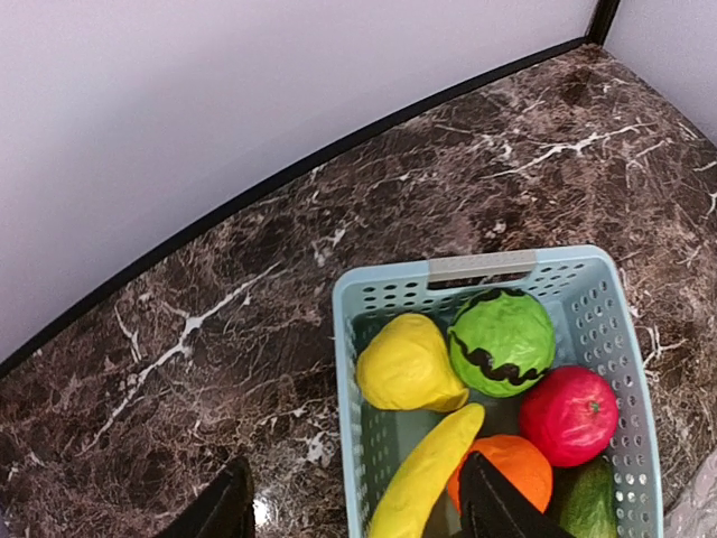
Where would you grab the glossy round orange at pixel <513, 454>, its right or left side, to pull it out toward the nearest side edge of the image?
right
If this image were rotated 180 degrees, which side of the gripper would the glossy round orange at pixel <513, 454> be on, left or right?
left
